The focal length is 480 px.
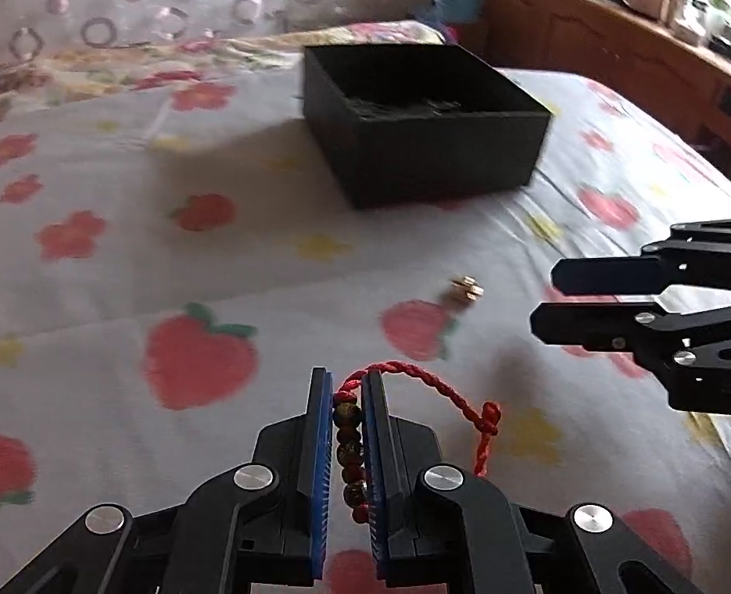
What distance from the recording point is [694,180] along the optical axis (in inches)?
13.91

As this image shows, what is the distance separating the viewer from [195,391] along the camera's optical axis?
0.178 m

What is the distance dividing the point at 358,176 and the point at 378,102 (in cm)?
12.8

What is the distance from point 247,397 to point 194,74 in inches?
42.84

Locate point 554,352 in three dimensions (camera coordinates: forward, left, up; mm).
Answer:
(208, -87, -26)

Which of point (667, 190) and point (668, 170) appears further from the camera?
point (668, 170)

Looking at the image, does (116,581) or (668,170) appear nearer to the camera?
(116,581)

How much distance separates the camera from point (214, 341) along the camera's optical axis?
0.641ft

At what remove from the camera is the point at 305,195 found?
10.69 inches

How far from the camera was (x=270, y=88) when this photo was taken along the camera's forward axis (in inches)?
14.59

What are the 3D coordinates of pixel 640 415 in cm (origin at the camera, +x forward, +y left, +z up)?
(18.7, -12.3, -5.5)

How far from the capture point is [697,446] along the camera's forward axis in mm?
175

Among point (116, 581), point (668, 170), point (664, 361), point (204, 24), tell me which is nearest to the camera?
point (116, 581)

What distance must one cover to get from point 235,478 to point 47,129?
1.209 feet

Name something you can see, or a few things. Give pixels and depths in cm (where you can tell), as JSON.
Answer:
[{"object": "white sheet", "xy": [98, 296], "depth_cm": 20.3}, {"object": "red cord bracelet", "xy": [427, 394]}, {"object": "black open box", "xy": [423, 120], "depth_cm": 23.3}]

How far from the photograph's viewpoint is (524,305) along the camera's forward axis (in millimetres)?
228

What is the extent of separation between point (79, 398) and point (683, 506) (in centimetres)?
25.2

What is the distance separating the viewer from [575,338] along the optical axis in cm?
17.5
